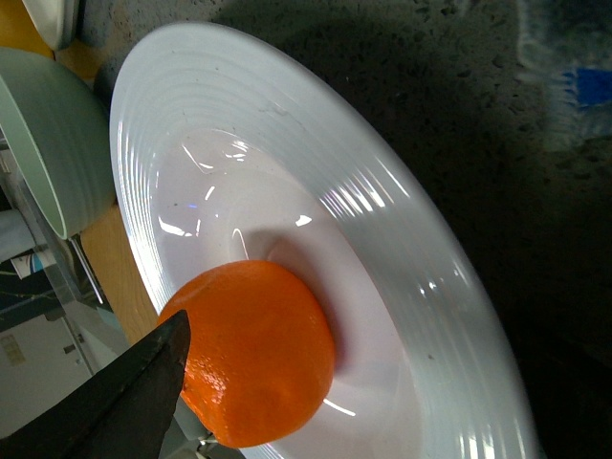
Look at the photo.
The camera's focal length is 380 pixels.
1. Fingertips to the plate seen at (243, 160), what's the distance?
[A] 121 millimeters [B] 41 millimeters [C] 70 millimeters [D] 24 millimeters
C
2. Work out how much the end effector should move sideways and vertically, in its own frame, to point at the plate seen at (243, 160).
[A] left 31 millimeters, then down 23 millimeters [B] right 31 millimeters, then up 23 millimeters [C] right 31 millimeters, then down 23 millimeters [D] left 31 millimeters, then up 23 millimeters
D
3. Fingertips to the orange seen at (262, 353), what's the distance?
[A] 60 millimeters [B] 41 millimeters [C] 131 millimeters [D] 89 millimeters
B
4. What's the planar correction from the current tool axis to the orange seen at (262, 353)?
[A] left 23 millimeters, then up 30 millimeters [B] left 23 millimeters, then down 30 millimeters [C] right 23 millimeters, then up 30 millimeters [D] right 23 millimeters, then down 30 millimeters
B
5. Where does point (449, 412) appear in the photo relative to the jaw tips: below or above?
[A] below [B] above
A
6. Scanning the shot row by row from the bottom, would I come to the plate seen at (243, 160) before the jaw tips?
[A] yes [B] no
B
